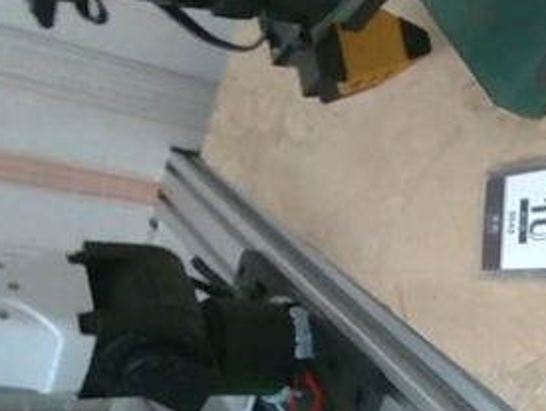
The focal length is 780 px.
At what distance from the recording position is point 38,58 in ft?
2.351

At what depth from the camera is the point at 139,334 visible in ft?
1.411

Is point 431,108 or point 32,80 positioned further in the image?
point 32,80

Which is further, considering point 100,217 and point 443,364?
point 100,217

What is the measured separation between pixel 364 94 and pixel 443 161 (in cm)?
9.8

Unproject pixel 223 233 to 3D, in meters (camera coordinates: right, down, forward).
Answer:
(-0.039, 0.023, 0.658)

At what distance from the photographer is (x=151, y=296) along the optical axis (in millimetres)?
445

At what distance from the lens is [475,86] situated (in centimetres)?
41.1

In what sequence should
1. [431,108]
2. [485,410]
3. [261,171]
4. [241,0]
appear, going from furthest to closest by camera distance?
[261,171]
[431,108]
[485,410]
[241,0]

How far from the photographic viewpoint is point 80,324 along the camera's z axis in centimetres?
42.1

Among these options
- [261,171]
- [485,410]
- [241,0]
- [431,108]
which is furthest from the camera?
[261,171]

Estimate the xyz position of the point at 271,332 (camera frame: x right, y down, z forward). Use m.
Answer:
(0.000, 0.079, 0.489)

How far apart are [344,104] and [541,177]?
20.0 centimetres

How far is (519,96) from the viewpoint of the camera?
359 millimetres

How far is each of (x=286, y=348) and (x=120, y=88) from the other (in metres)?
0.356

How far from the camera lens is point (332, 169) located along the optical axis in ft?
1.726

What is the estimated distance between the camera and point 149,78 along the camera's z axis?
2.492ft

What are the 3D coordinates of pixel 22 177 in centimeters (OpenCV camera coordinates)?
(-21.9, -2.3, 74.9)

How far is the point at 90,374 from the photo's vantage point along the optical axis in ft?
1.397

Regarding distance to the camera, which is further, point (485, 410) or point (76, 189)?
point (76, 189)

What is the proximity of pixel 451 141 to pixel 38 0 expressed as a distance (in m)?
0.221

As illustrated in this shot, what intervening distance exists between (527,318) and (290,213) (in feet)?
0.799

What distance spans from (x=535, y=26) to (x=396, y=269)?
0.163 m
